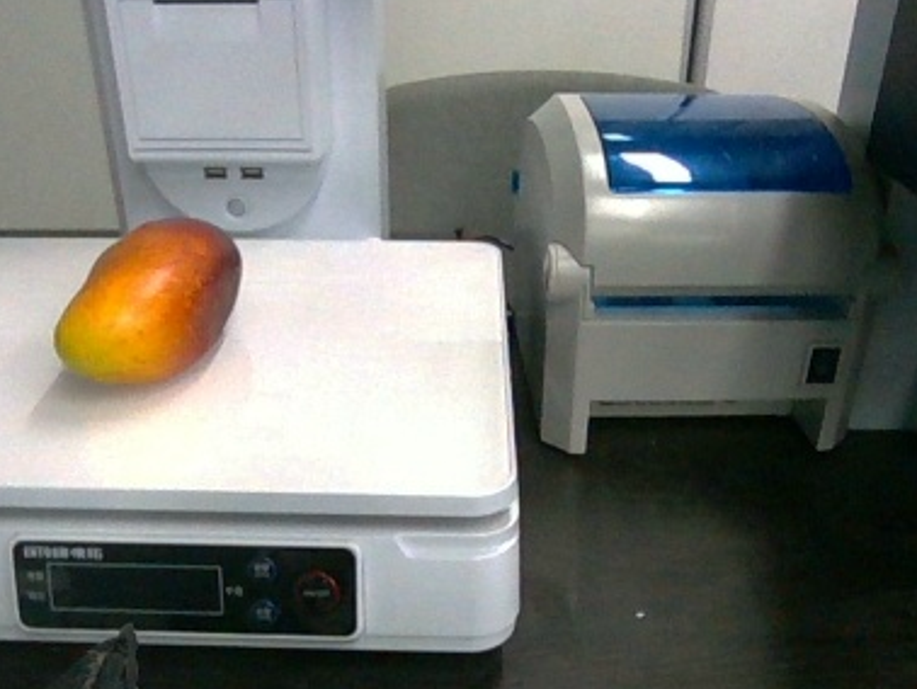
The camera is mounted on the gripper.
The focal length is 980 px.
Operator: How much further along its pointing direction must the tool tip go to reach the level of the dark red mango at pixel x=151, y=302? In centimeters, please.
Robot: ~30.4 centimeters
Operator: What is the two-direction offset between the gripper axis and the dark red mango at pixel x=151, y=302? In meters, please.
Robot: 0.133 meters to the left, 0.083 meters down
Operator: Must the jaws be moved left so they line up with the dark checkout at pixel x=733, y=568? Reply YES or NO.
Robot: NO
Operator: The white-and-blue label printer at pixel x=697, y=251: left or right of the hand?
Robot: right
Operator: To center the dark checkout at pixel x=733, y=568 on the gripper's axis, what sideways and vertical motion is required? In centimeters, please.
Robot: 12.8 centimeters to the right, 21.5 centimeters down
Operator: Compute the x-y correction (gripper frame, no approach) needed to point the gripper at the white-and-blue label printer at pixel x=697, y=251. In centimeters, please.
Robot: 11.6 centimeters to the right, 9.3 centimeters down
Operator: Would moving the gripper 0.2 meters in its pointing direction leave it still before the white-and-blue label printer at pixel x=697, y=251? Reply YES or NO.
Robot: YES
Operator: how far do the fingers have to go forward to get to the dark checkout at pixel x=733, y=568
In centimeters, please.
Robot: ~29.9 centimeters
